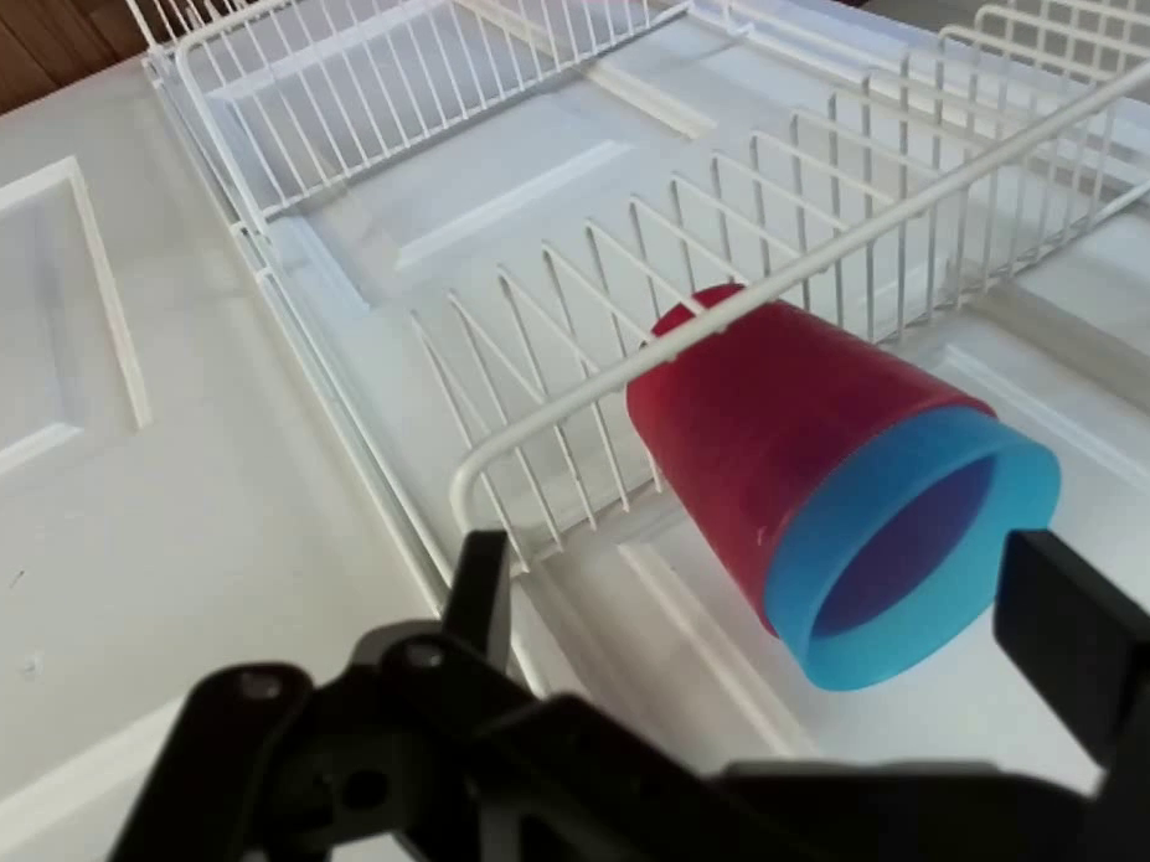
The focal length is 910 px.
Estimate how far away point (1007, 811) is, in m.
0.090
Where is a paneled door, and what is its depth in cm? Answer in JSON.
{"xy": [246, 496], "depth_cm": 36.8}
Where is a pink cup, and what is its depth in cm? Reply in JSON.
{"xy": [779, 423], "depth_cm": 21.0}
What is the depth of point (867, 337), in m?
0.335
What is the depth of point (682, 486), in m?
0.238
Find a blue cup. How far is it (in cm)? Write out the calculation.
Location: (854, 509)
Endpoints: (794, 654), (1015, 432)
Size in pixels = √((1015 − 794)² + (654 − 432)²) = 313 px
True size ≈ 6.8 cm
Depth = focal length × true size ÷ size in pixels = 910 × 6.8 ÷ 313 = 19.8 cm
